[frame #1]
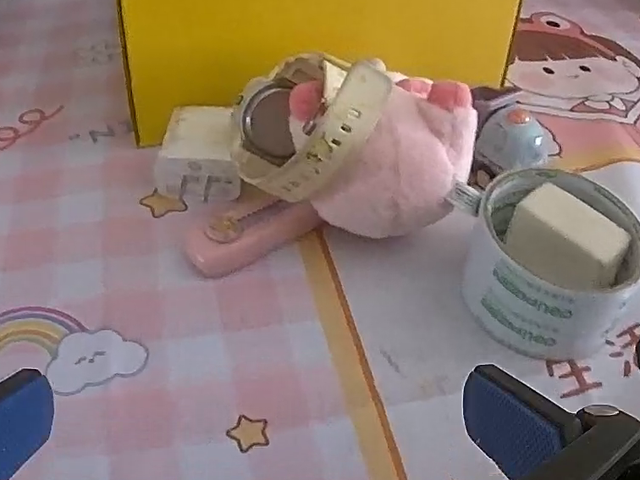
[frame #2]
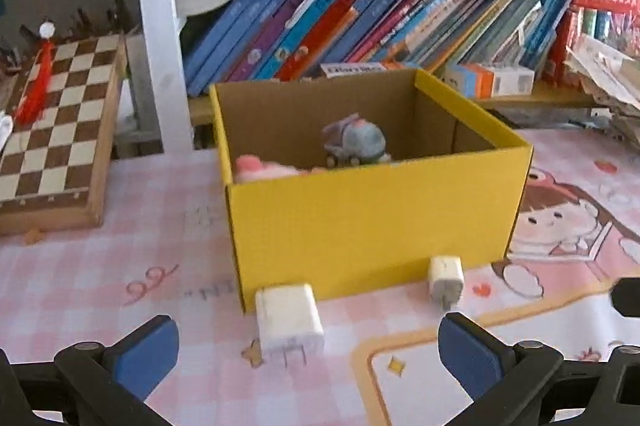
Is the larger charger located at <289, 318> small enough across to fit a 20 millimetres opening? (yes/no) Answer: No.
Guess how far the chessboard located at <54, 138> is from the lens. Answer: Looking through the camera, the chessboard located at <54, 138> is about 448 millimetres away.
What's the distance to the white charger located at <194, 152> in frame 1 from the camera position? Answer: The distance between the lens and the white charger located at <194, 152> in frame 1 is 317 millimetres.
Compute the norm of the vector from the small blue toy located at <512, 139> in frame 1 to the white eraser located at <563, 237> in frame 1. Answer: From the small blue toy located at <512, 139> in frame 1 to the white eraser located at <563, 237> in frame 1 it is 80 millimetres.
